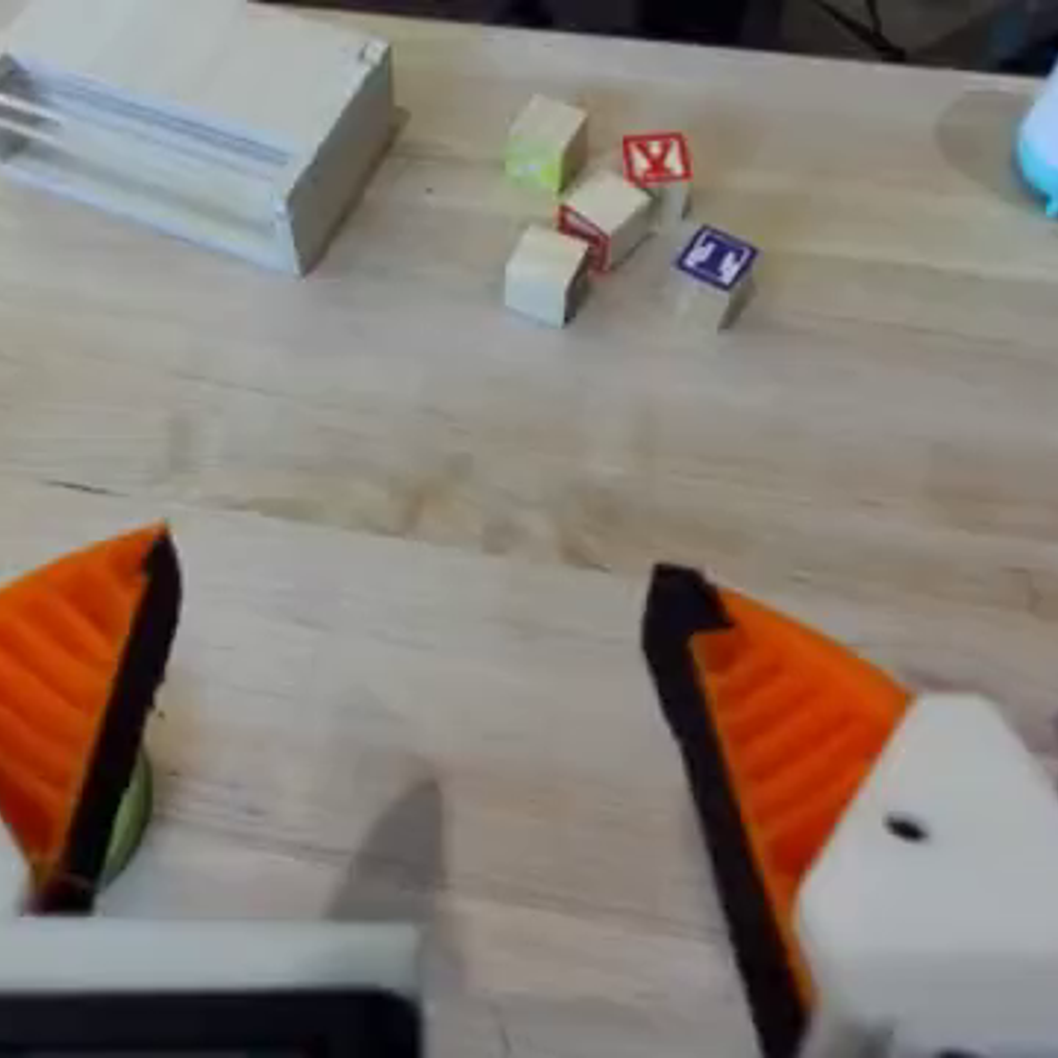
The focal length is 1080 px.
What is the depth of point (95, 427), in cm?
49.4
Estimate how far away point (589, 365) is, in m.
0.494
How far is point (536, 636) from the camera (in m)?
0.438
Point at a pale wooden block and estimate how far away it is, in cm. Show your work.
Location: (548, 265)
Edges: (532, 318), (560, 234)
Span in the image = √((560 - 532)² + (318 - 234)²) = 89 px
Actual span ≈ 3.9 cm
Distance from the camera = focal length × actual span / span in the image = 1080 × 3.9 / 89 = 47.3 cm
